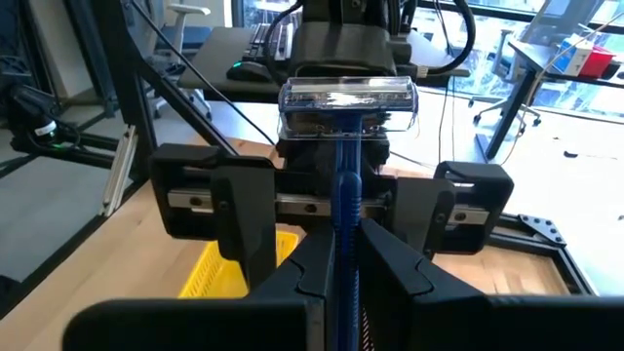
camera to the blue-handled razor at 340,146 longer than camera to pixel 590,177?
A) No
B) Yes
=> A
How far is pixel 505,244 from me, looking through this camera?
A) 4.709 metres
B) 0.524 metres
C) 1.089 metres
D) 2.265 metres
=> B
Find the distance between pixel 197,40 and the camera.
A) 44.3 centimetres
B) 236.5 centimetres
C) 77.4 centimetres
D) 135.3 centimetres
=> B
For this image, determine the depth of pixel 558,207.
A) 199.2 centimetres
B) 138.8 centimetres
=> A
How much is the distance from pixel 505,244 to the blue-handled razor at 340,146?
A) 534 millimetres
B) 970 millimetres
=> A
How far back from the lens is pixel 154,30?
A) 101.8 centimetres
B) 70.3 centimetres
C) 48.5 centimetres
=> C
